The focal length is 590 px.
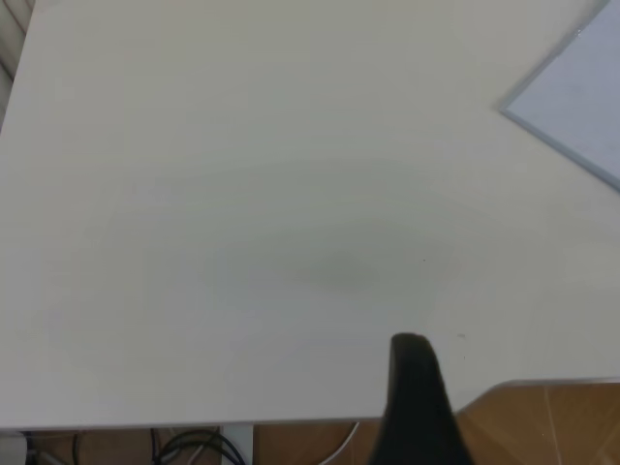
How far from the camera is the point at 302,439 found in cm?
118.8

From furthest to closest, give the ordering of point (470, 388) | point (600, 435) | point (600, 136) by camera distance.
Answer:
1. point (600, 435)
2. point (600, 136)
3. point (470, 388)

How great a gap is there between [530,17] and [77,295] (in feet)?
1.56

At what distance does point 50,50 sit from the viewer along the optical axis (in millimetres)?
566

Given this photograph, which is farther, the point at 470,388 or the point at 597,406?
the point at 597,406

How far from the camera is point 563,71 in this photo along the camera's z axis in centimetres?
54.4

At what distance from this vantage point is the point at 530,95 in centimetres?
53.4

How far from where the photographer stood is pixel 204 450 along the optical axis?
3.851 feet

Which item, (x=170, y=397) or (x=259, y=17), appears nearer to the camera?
(x=170, y=397)

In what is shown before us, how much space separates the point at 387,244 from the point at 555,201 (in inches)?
5.69

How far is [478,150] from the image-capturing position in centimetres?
51.4

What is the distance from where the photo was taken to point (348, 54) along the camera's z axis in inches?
21.98

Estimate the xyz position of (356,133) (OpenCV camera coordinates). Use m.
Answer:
(0.035, -0.094, 0.523)

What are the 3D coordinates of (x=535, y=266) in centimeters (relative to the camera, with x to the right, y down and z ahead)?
(17.2, 2.1, 46.9)

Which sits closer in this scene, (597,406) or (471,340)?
(471,340)

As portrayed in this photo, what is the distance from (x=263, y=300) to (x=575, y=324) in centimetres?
23.7

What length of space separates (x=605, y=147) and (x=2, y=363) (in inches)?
20.21

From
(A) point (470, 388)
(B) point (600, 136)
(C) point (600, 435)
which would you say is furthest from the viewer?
(C) point (600, 435)

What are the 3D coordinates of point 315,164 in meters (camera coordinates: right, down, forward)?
(-0.001, -0.065, 0.511)

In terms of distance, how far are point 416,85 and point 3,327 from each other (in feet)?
1.31

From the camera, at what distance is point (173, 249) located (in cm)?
48.1

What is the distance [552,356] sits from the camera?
17.34 inches

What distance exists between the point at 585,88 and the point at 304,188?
26.9cm
